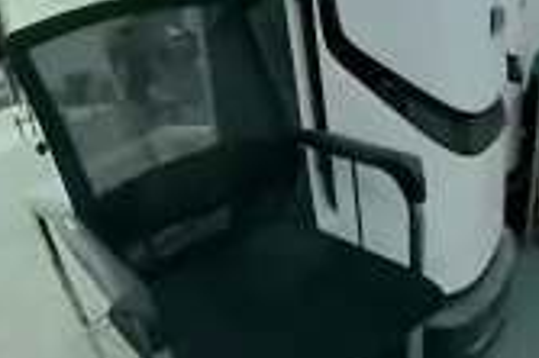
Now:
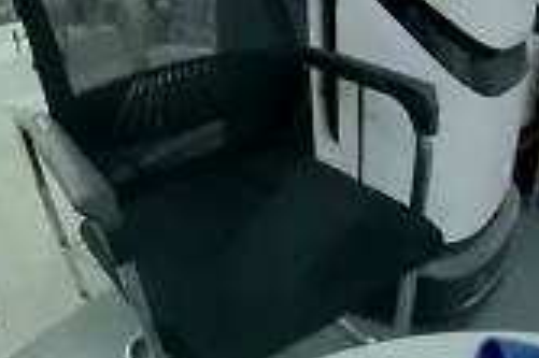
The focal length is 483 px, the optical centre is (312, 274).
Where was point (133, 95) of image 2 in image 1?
[147, 189]
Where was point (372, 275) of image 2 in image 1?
[382, 333]
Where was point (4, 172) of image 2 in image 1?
[19, 255]
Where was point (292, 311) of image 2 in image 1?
out of view
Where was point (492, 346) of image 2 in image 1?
out of view
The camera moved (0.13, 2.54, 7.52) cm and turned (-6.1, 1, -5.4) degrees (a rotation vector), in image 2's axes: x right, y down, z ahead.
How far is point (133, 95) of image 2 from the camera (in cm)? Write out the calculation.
In image 1: (147, 189)
Lens distortion: too large to triangulate
Estimated depth ≈ 76.1 cm
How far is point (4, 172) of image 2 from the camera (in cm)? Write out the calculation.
In image 1: (19, 255)
Lens distortion: too large to triangulate
Estimated depth ≈ 261.6 cm
